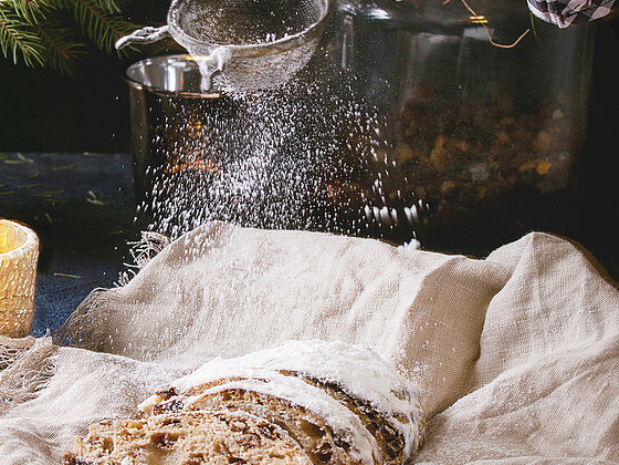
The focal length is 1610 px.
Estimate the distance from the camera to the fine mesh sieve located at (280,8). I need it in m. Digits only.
0.917

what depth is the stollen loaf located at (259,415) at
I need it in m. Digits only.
0.707

